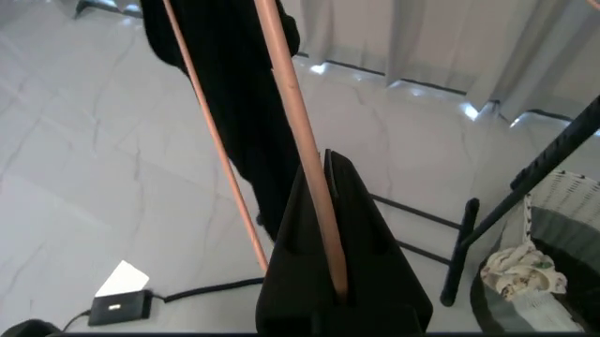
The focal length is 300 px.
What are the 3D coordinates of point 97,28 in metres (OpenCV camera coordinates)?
(-1.433, -1.012, 2.140)

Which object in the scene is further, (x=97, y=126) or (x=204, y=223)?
(x=97, y=126)

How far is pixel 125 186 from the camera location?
4.574ft

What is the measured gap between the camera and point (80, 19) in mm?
2240

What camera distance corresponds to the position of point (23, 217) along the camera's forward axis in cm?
136.9

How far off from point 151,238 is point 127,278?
17.0cm

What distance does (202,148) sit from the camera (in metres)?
1.460

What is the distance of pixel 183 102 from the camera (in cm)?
163.8

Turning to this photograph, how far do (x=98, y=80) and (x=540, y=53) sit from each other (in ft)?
7.287

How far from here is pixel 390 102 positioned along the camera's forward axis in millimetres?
1459

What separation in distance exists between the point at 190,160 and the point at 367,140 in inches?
32.53

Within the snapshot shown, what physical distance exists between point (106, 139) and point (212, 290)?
1.028m

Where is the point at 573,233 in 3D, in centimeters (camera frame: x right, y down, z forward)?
(74.2, 17.3, 80.1)

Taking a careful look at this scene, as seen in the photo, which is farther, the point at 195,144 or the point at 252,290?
the point at 195,144

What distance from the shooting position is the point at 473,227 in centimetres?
110.0

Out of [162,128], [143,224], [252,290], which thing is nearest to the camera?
[252,290]

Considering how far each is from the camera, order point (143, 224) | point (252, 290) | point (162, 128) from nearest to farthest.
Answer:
point (252, 290)
point (143, 224)
point (162, 128)

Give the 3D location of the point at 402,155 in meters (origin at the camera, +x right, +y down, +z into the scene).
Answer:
(0.451, -0.058, 1.300)

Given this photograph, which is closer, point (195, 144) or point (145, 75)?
point (195, 144)

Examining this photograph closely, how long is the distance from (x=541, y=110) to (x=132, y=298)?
5.949 feet

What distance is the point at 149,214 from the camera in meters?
1.302

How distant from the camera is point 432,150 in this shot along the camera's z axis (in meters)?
1.294

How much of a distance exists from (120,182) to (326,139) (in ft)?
3.238
